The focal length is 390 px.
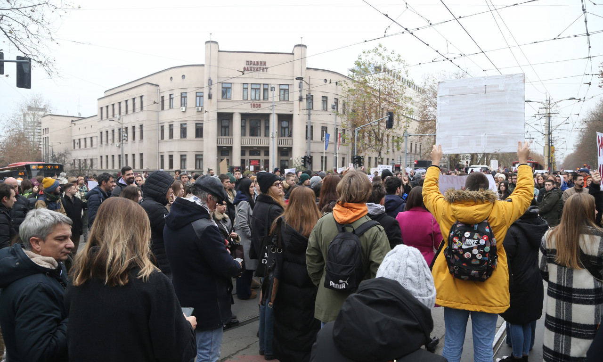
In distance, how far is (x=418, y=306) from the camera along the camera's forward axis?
149 centimetres

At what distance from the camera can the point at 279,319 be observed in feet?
13.0

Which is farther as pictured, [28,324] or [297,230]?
[297,230]

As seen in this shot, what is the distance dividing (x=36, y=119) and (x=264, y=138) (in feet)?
118

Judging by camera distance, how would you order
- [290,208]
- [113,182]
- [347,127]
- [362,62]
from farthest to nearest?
[347,127]
[362,62]
[113,182]
[290,208]

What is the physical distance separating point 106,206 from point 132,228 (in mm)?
195

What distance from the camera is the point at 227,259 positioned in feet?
10.6

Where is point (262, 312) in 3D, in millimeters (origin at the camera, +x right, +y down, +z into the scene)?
(-453, 1518, 4465)

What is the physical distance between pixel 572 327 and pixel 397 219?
208cm

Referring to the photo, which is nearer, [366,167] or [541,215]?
[541,215]

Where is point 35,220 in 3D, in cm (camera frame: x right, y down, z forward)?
(-161, 24, 233)

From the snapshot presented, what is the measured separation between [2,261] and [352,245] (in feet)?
7.36

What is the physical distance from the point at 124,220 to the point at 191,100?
42.9 meters

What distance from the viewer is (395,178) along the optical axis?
5973 millimetres

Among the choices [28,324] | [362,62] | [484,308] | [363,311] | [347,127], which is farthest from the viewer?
[347,127]

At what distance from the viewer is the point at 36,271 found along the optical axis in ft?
6.96

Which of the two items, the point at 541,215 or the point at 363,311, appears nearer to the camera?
the point at 363,311

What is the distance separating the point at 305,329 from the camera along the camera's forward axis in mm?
3814

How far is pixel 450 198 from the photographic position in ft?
10.9

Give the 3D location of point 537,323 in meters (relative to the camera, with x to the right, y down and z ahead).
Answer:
(3.25, 1.96, 5.34)

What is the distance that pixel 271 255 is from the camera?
4059mm

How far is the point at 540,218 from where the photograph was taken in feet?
13.4

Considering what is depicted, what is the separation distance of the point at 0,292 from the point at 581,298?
4.16 m
